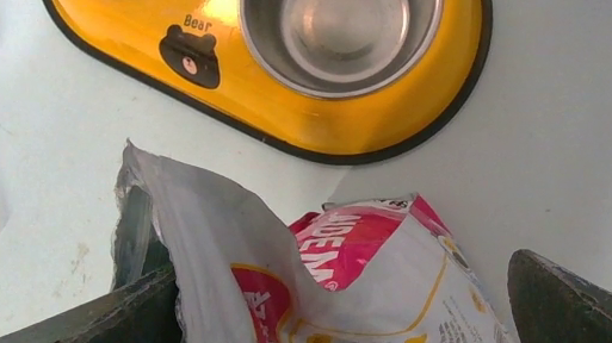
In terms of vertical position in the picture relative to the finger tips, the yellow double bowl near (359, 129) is further up.
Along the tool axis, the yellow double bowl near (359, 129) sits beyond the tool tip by 0.186 m.
